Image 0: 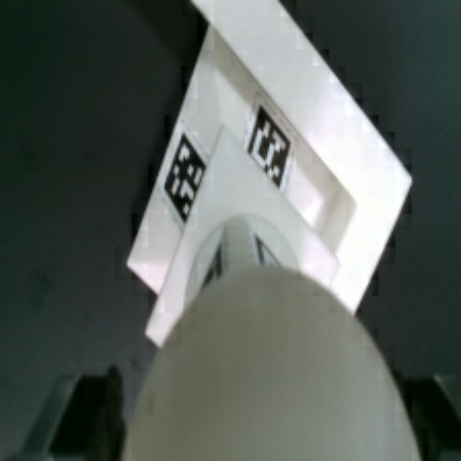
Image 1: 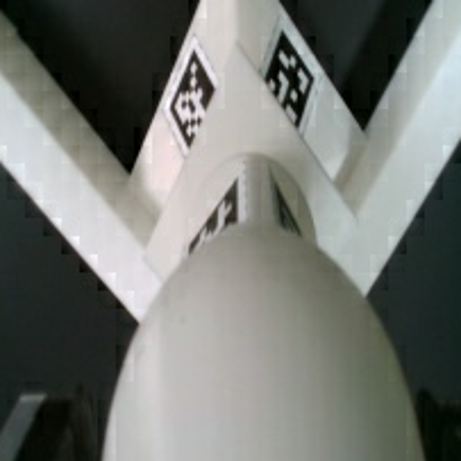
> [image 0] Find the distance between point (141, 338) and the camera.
~20.0 centimeters
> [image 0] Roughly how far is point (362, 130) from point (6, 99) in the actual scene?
~18.4 centimeters
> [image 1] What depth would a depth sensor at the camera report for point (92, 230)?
~16.6 centimeters
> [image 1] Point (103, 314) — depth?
~21.1 centimeters
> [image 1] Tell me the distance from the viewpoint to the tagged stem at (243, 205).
~7.9 centimeters
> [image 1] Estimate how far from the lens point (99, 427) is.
~22.9 centimeters
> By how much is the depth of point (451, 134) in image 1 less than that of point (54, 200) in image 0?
2.9 centimeters
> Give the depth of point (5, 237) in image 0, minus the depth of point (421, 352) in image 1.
-3.0 centimeters
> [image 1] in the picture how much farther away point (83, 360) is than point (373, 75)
~3.8 centimeters
